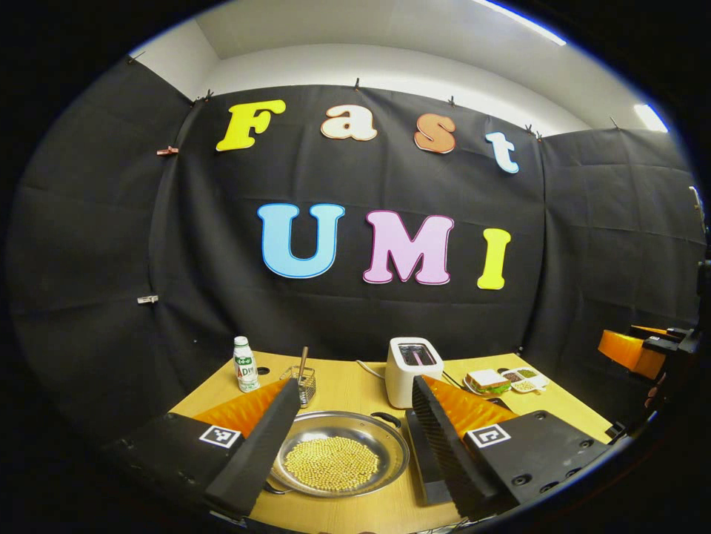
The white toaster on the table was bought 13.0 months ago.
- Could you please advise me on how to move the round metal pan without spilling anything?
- Keep it level and move it slowly.
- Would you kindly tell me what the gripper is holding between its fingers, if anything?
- Nothing, its fingers are open.
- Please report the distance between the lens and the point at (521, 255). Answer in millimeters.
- 943 mm.
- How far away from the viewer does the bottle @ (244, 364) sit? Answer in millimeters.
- 546 mm.
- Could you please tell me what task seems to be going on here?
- A gripper seems to be reaching over a table set with kitchen items, perhaps to handle the pan in front of it.
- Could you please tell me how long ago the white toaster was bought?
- The white toaster was bought 13.0 months ago.
